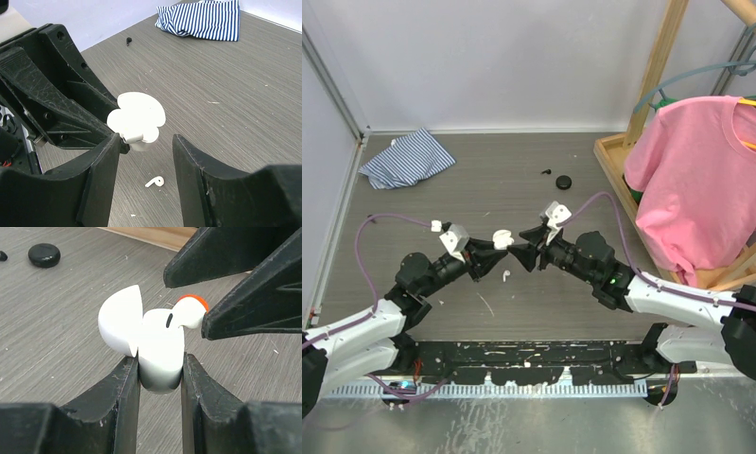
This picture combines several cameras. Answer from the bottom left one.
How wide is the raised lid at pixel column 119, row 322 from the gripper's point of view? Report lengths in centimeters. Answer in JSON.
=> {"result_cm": 1.9}
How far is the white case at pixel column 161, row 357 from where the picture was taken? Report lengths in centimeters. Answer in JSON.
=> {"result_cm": 11.8}
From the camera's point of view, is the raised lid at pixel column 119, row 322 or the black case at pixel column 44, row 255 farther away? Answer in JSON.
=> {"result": "black case"}
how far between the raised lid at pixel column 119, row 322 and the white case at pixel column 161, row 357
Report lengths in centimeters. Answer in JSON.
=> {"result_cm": 2.3}
